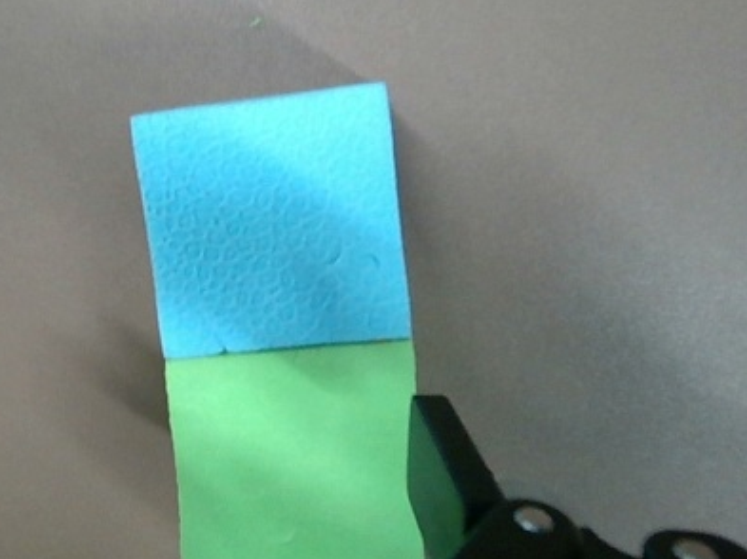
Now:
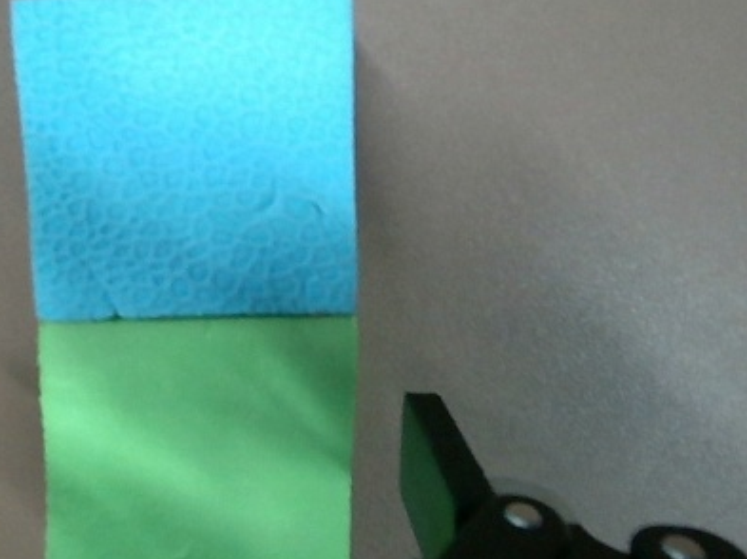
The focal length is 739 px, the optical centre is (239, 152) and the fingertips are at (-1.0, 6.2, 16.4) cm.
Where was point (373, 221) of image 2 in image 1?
[421, 258]
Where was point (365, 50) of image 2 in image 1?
[403, 118]
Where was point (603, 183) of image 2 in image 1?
[614, 213]
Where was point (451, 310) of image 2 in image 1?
[494, 329]
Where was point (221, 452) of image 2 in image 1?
[313, 453]
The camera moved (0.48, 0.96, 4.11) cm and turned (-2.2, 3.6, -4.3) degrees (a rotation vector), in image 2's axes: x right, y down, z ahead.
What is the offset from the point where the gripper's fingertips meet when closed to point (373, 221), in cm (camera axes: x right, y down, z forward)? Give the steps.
Same point in image 1: (421, 258)
Lens distortion: small
Without the rotation = (421, 258) rotated by (2.2, -3.6, 4.3) degrees = (364, 239)
Parallax in y = 239 - 221 = 18 px
Pixels from centre = 239 - 152 = 87 px
Depth = (focal length · move down - pixels from centre · move ahead) / parallax = (739 · 0.96 - 87 · 4.11) / 18 = (709.44 - 357.57) / 18 = 351.87 / 18 = 19.5 cm
Right of the camera = (x - centre x) · depth / focal length = (373 - 239) · 19.5 / 739 = 3.5 cm
Down from the camera = (y - centre y) · depth / focal length = (221 - 152) · 19.5 / 739 = 1.8 cm
Offset = (right, down, depth) - fingertips = (3.5, 1.8, 19.5) - (-1.0, 6.2, 16.4) = (4.5, -4.4, 3.1) cm
Between the fingers? no
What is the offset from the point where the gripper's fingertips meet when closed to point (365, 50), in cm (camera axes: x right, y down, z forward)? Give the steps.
Same point in image 1: (403, 118)
Lens distortion: small
Without the rotation = (403, 118) rotated by (2.2, -3.6, 4.3) degrees = (358, 101)
Parallax in y = 101 - 50 = 51 px
Pixels from centre = 101 - 152 = -51 px
Depth = (focal length · move down - pixels from centre · move ahead) / parallax = (739 · 0.96 - (-51) · 4.11) / 51 = (709.44 - (-209.61)) / 51 = 919.05 / 51 = 18.0 cm
Right of the camera = (x - centre x) · depth / focal length = (365 - 239) · 18.0 / 739 = 3.1 cm
Down from the camera = (y - centre y) · depth / focal length = (50 - 152) · 18.0 / 739 = -2.5 cm
Offset = (right, down, depth) - fingertips = (3.1, -2.5, 18.0) - (-1.0, 6.2, 16.4) = (4.1, -8.7, 1.6) cm
Between the fingers? no
